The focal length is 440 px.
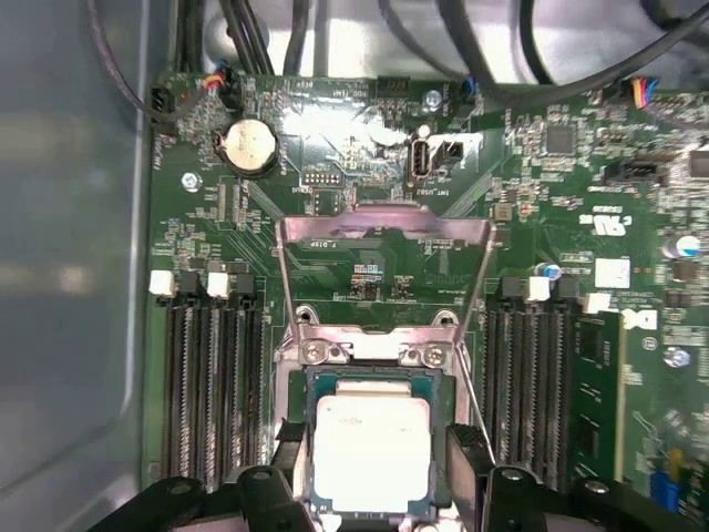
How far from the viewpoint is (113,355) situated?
0.156m

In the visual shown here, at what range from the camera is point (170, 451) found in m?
0.172

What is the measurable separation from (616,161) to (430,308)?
0.096 m

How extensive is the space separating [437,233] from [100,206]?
0.122 m

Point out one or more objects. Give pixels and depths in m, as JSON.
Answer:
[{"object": "cpu", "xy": [373, 453], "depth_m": 0.166}]

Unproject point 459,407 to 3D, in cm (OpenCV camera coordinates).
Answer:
(4.2, 5.3, 17.2)

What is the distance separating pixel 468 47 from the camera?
135mm

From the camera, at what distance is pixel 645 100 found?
157 millimetres

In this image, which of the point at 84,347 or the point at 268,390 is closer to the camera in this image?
the point at 84,347

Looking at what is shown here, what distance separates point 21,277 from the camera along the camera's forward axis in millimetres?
112

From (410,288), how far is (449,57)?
0.103 metres

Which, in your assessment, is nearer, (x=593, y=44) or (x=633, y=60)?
(x=633, y=60)

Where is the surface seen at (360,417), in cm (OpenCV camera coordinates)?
(0.3, 5.5, 16.6)

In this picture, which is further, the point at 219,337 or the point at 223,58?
the point at 223,58

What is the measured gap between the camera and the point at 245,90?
0.577 ft

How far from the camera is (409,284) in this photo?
0.573ft

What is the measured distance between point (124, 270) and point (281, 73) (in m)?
0.106

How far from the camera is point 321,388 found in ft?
0.551
